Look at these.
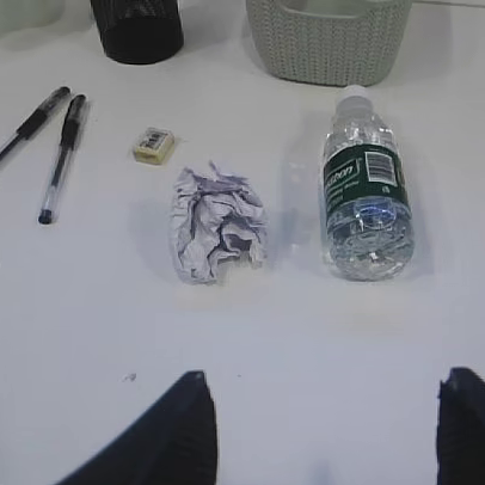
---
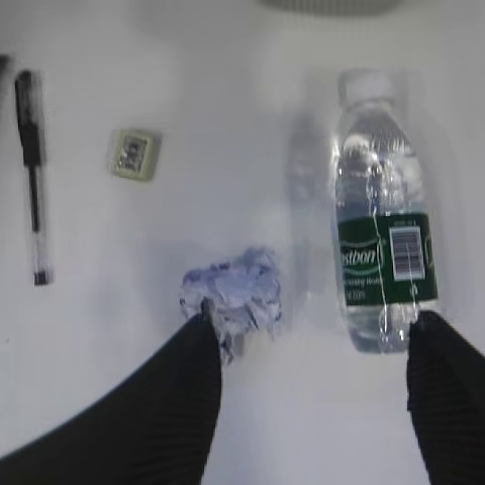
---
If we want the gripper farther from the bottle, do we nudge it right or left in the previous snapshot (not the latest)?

left

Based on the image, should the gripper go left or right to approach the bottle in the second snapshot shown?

right

